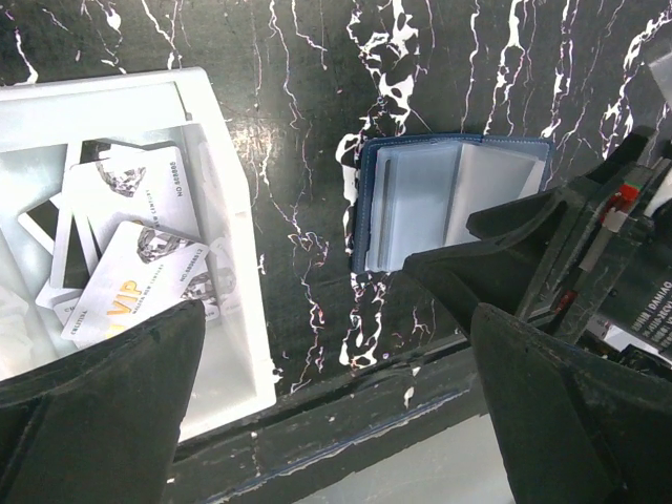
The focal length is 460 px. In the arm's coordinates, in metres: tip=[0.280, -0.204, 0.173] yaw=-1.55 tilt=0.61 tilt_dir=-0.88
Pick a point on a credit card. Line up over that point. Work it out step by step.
Credit card: pixel (126, 188)
Going straight down, the gripper lands at: (255, 222)
Offset right in the image ≈ -0.048 m
Offset up in the image ≈ 0.003 m
Image right, in the arm's axes = (cos(yaw), sin(yaw)) = (cos(-1.55), sin(-1.55)) = (0.021, -1.000)
Image up, in the arm's axes = (-sin(yaw), cos(yaw)) = (1.000, 0.021)
Move = offset right × image right + offset up × image up = -0.048 × (0.021, -1.000) + 0.003 × (1.000, 0.021) = (0.002, 0.048) m
Target = tip + move = (0.280, -0.204) + (0.002, 0.048) = (0.282, -0.156) m
Distance to move = √(0.002² + 0.048²) = 0.048 m
Lined up before moving (within 0.02 m)? 0.048 ≥ 0.02, so no
